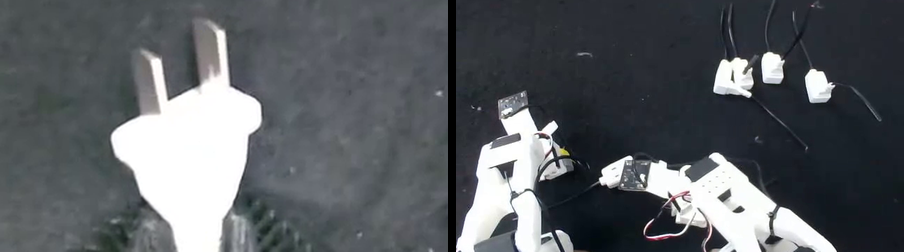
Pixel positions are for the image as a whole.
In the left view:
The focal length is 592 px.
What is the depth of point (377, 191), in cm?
11.4
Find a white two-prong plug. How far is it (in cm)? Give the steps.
Location: (186, 150)
Opposite edges: (138, 185), (262, 120)
Apparent span = √((262 − 138)² + (185 − 120)²) = 140 px
Real span ≈ 2.5 cm
Distance = focal length × real span ÷ apparent span = 592 × 2.5 ÷ 140 = 10.6 cm
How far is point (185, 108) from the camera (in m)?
0.10
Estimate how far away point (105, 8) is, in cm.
10.0
